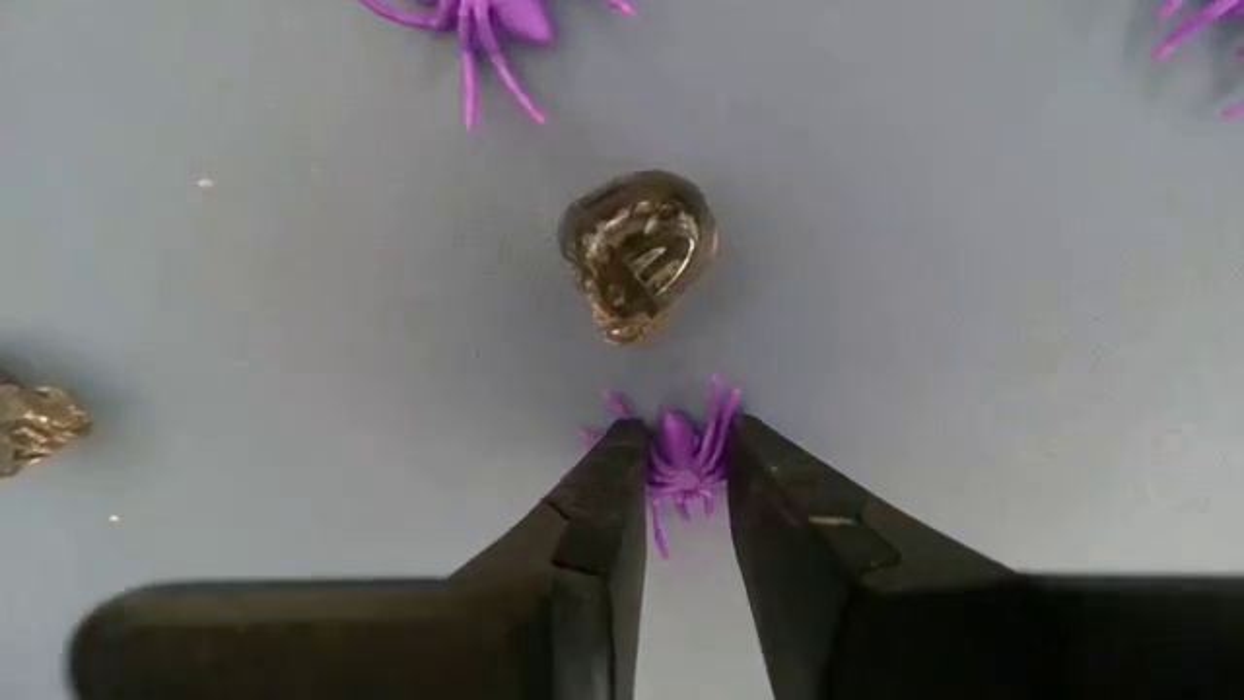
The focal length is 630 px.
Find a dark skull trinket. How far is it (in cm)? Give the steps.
Location: (640, 249)
Opposite edges: (580, 282), (712, 216)
Size in pixels = sqrt((712 - 580)^2 + (282 - 216)^2) = 148 px
Actual size ≈ 2.0 cm
Depth = focal length * actual size / size in pixels = 630 * 2.0 / 148 = 8.5 cm
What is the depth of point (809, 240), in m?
0.088
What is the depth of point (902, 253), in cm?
8.9
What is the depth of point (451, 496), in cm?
10.6
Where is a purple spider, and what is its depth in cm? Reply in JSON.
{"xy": [681, 432], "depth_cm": 10.0}
